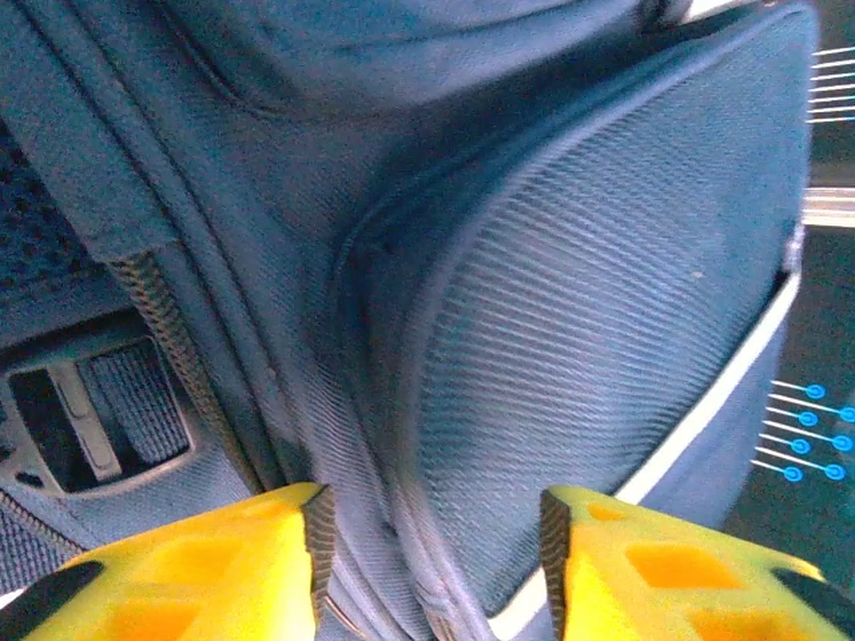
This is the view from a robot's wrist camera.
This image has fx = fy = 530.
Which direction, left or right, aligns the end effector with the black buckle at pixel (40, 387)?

left

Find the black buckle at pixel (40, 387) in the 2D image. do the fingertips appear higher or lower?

lower

